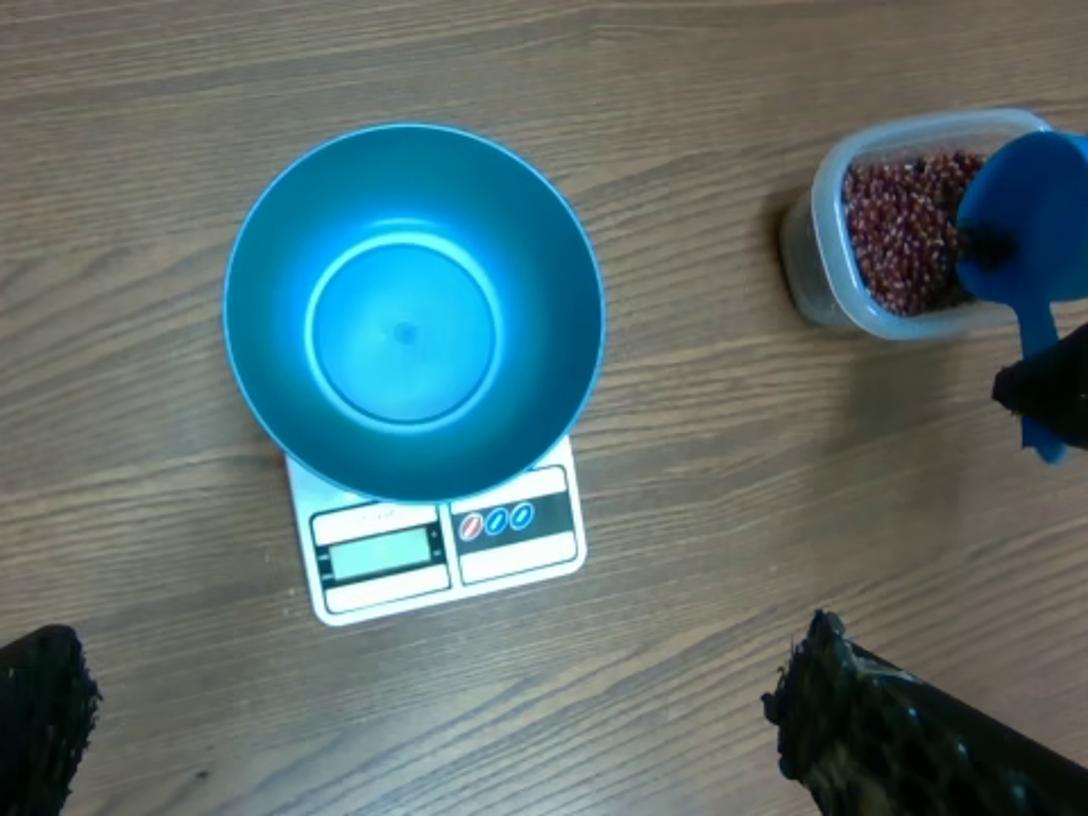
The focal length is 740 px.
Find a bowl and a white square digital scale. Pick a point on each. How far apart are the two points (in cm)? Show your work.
Bowl: at (418, 309), depth ≈ 38.4 cm
White square digital scale: at (397, 556), depth ≈ 39.4 cm
Difference across the image ≈ 13.1 cm
Depth difference = 39.4 - 38.4 = 1.0 cm
Distance = √(difference across the image² + depth difference²) = √(13.1² + 1.0²) = 13.1 cm
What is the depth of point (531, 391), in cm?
36.3
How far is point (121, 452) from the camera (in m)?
0.39
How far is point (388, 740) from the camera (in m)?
0.40
